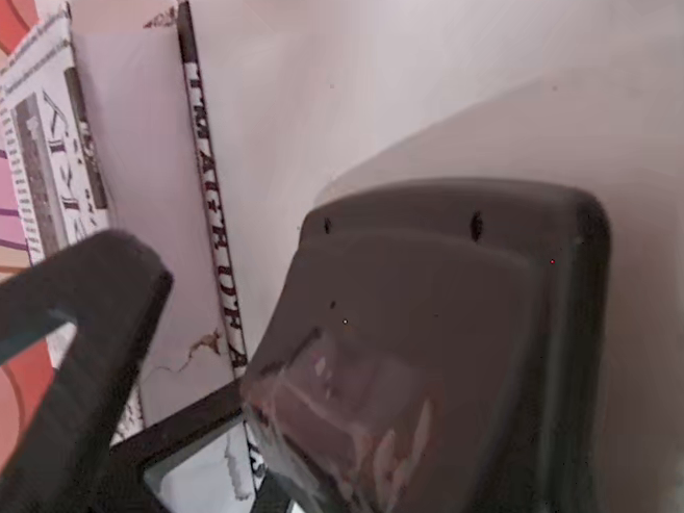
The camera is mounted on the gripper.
which of point (x=46, y=281) and point (x=152, y=134) does the camera see from farther away
Reply in plain English.
Point (x=152, y=134) lies farther out.
From this vantage point, how far off is point (x=614, y=9)? Reply in plain English.
Around 11.2 cm.
How far is point (x=174, y=369) away from point (x=46, y=281)? Reply in plain English.
Straight line: 14.9 cm.
Looking from the camera, how much further away is point (x=174, y=369) than point (x=35, y=325)? Reply in plain English.
It's 14.6 cm deeper.
Point (x=374, y=124) or point (x=226, y=336), which one's closer? Reply in plain English.
Point (x=374, y=124) sits closer.
